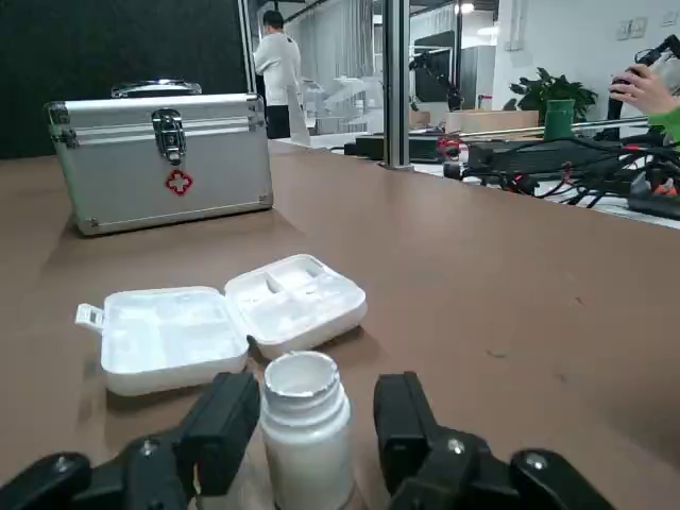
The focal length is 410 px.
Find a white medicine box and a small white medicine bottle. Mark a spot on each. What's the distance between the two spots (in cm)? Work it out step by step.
White medicine box: at (223, 319), depth ≈ 26.7 cm
Small white medicine bottle: at (306, 423), depth ≈ 13.6 cm
Offset in the image plane ≈ 6.7 cm
Depth offset = 26.7 - 13.6 = 13.1 cm
Distance = √(offset in the image plane² + depth offset²) = √(6.7² + 13.1²) = 14.7 cm
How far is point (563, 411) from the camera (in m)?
0.196
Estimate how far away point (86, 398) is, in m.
0.221
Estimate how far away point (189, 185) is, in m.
0.532
